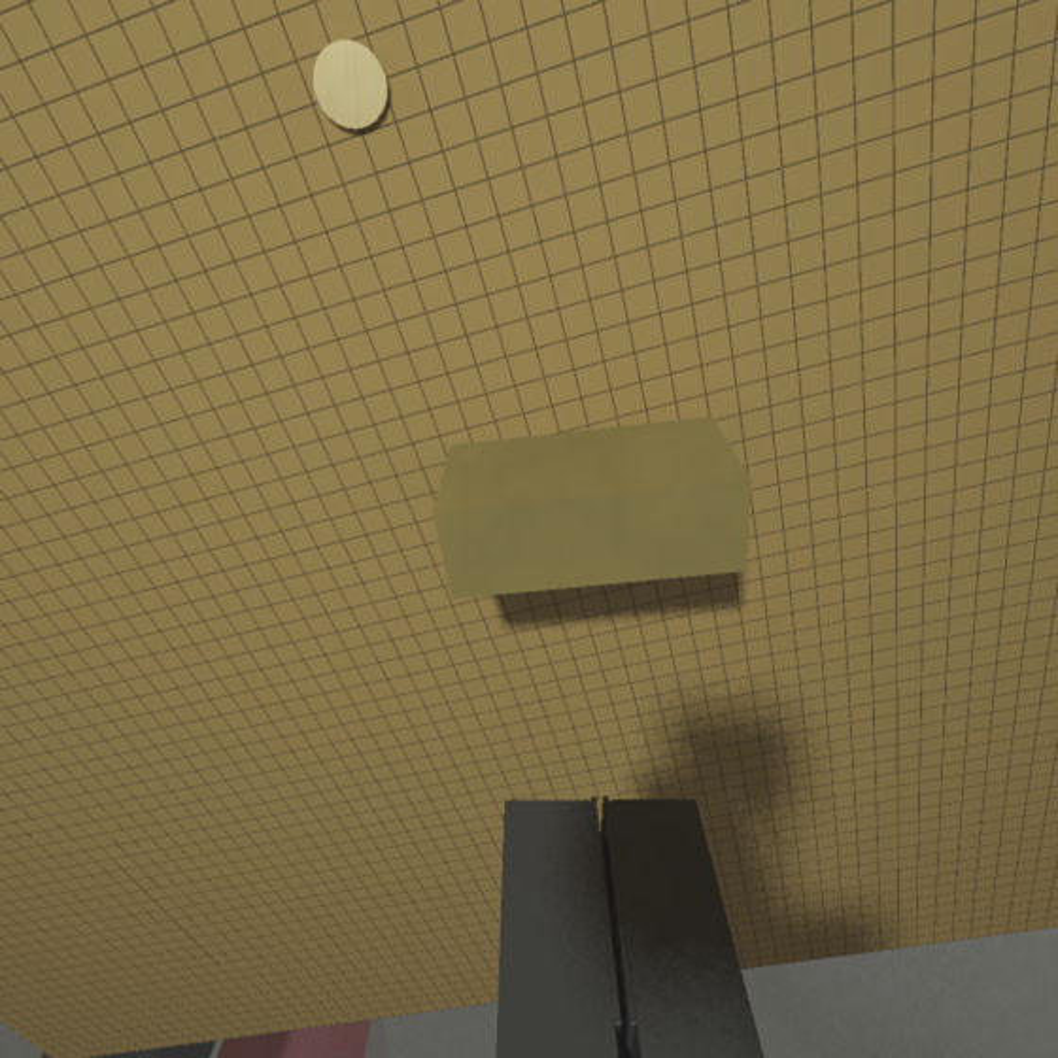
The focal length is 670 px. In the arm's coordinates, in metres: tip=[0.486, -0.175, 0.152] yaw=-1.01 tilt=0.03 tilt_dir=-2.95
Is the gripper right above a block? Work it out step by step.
Block: pixel (592, 509)
Spot straight below the gripper: (568, 519)
Error right in the picture ≈ 0.007 m
Error up in the picture ≈ 0.003 m
Picture right, in the arm's axes = (cos(yaw), sin(yaw)) = (cos(-1.01), sin(-1.01)) = (0.532, -0.847)
Picture up, in the arm's axes = (-sin(yaw), cos(yaw)) = (0.847, 0.532)
Move = error right * picture right + error up * picture up = 0.007 * (0.532, -0.847) + 0.003 * (0.847, 0.532) = (0.006, -0.004) m
Target = tip + move = (0.486, -0.175) + (0.006, -0.004) = (0.492, -0.179) m
Length of the move = sqrt(0.006^2 + (-0.004)^2) = 0.007 m
Lined up (within 0.02 m)? 0.007 < 0.02, so yes
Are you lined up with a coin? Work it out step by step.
Coin: pixel (350, 84)
Spot straight below the gripper: (568, 519)
Error right in the picture ≈ -0.058 m
Error up in the picture ≈ 0.107 m
Picture right, in the arm's axes = (cos(yaw), sin(yaw)) = (cos(-1.01), sin(-1.01)) = (0.532, -0.847)
Picture up, in the arm's axes = (-sin(yaw), cos(yaw)) = (0.847, 0.532)
Move = error right * picture right + error up * picture up = -0.058 * (0.532, -0.847) + 0.107 * (0.847, 0.532) = (0.060, 0.106) m
Target = tip + move = (0.486, -0.175) + (0.060, 0.106) = (0.546, -0.069) m
Length of the move = sqrt(0.060^2 + 0.106^2) = 0.122 m
Lined up (within 0.02 m)? 0.122 >= 0.02, so no
